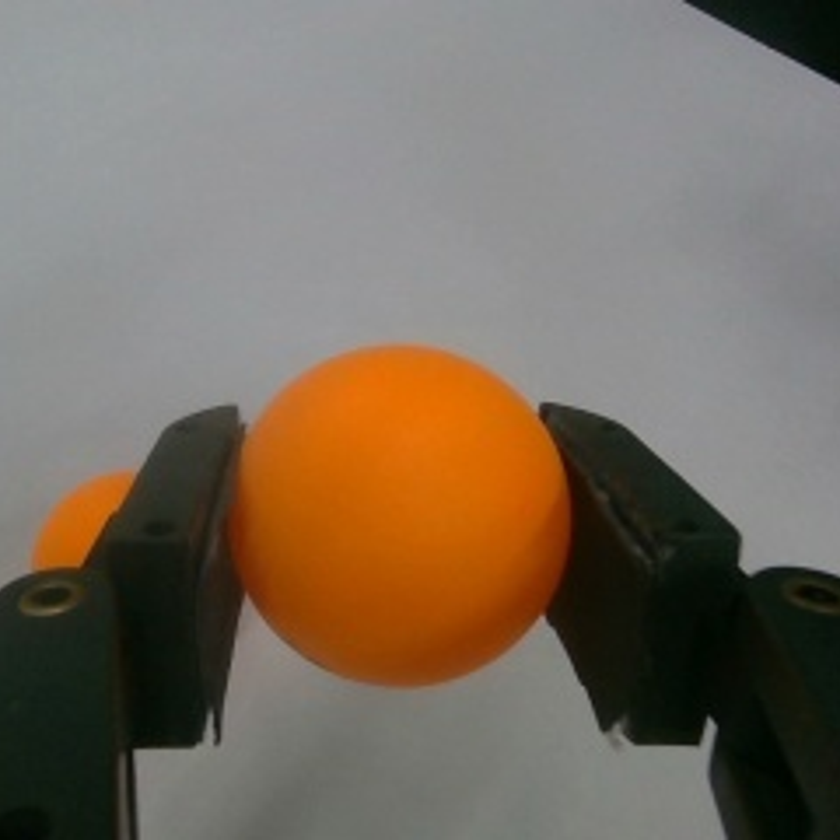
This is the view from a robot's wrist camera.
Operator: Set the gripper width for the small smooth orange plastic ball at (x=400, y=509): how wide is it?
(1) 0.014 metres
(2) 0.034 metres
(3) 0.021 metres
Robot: 2
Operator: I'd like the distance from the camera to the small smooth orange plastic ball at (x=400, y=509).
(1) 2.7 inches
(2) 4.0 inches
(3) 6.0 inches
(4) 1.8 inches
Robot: 1
